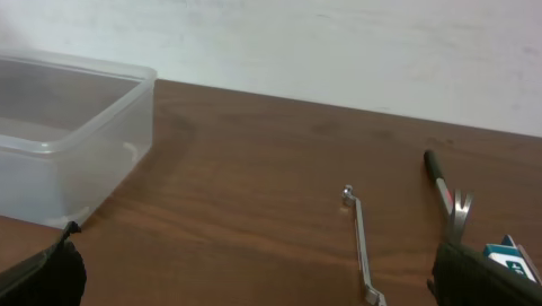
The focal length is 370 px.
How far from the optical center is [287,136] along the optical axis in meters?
0.52

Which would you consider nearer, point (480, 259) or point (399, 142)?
point (480, 259)

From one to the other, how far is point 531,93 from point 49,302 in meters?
0.67

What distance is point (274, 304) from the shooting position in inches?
11.34

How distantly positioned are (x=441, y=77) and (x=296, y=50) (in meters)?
0.23

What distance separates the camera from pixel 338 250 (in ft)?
1.12

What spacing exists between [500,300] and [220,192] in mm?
337

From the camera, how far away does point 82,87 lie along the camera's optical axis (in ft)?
1.39

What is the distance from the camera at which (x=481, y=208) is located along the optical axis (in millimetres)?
419

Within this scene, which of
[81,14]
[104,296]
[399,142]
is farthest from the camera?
[81,14]

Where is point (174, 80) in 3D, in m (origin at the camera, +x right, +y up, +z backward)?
(-0.173, 0.129, -0.639)

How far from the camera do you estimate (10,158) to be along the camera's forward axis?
0.919ft

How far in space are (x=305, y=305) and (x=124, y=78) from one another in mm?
303

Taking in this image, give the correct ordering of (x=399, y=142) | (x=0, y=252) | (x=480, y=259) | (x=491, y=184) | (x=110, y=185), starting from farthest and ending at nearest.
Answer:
(x=399, y=142)
(x=491, y=184)
(x=110, y=185)
(x=0, y=252)
(x=480, y=259)

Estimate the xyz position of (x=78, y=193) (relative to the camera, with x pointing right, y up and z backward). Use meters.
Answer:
(-0.172, -0.036, -0.318)

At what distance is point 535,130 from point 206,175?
1.723 ft

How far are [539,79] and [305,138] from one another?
362 millimetres

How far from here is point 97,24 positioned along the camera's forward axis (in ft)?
1.98

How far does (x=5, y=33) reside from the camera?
642mm

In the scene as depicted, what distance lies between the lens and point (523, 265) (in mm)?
242

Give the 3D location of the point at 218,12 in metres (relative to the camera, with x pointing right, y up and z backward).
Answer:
(-0.084, 0.222, -0.567)

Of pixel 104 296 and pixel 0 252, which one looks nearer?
pixel 104 296

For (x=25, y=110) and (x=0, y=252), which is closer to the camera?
(x=0, y=252)
